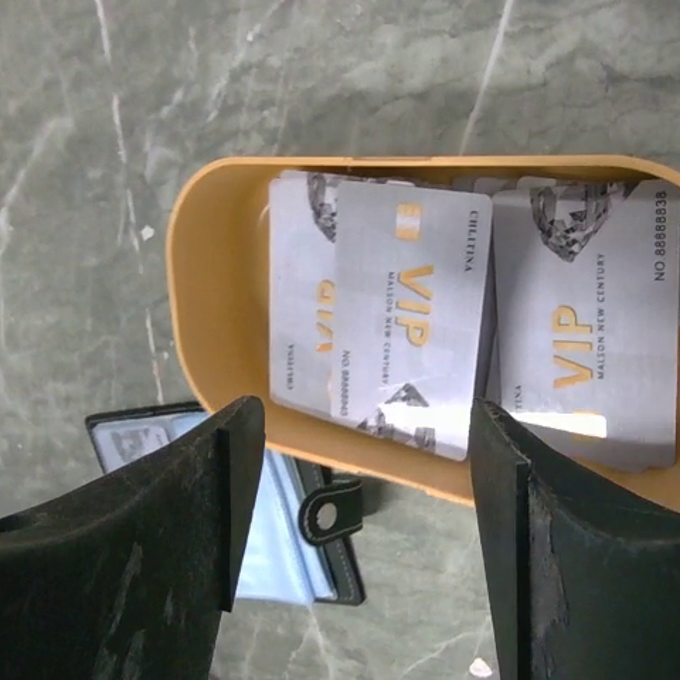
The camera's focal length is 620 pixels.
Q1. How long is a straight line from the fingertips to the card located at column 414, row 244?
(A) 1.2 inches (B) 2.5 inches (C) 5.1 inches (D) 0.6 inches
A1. B

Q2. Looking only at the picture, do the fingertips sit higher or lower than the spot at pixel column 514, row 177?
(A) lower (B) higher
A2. A

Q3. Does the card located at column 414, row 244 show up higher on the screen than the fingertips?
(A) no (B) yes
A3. B

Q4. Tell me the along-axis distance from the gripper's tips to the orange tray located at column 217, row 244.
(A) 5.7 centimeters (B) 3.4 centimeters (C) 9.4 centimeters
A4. C

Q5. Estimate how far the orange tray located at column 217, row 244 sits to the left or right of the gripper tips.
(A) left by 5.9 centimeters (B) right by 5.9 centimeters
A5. A

